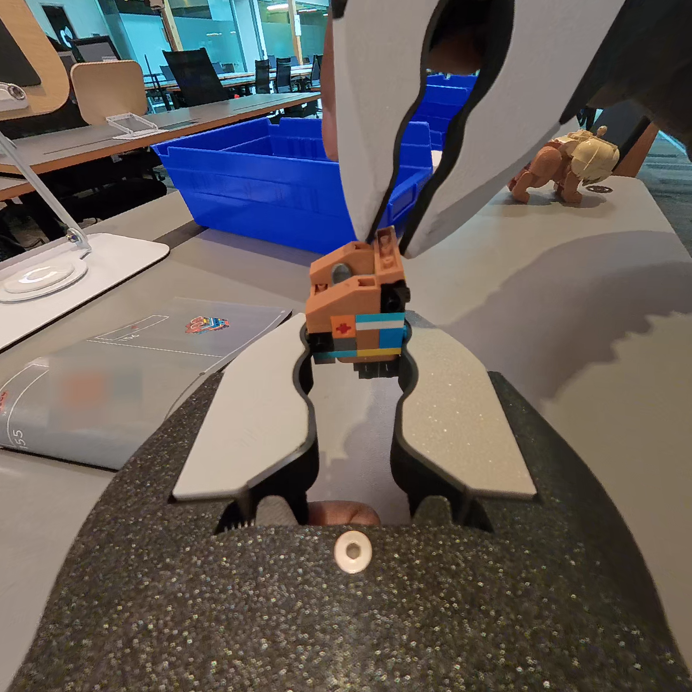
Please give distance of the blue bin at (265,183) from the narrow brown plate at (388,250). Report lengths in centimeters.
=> 29.2
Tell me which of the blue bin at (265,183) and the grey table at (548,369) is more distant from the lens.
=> blue bin
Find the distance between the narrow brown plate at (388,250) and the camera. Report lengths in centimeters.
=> 10.1
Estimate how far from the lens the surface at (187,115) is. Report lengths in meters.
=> 2.031
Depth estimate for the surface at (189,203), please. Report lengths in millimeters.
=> 429
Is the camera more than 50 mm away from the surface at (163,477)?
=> yes
